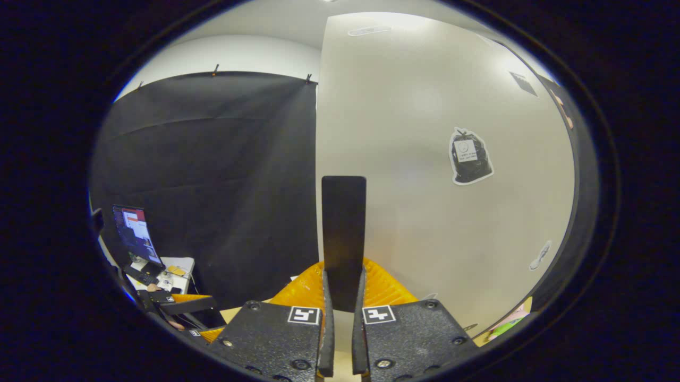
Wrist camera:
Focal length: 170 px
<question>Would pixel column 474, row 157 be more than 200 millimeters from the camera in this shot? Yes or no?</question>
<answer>No.</answer>
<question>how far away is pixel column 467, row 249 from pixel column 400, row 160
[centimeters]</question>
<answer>13.6 centimeters.</answer>
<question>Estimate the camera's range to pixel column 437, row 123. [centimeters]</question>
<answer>14.4 centimeters.</answer>
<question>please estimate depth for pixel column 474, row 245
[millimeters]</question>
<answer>135 millimeters.</answer>
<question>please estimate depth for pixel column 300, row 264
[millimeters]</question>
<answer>632 millimeters.</answer>
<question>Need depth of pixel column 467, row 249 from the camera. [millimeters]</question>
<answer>139 millimeters.</answer>
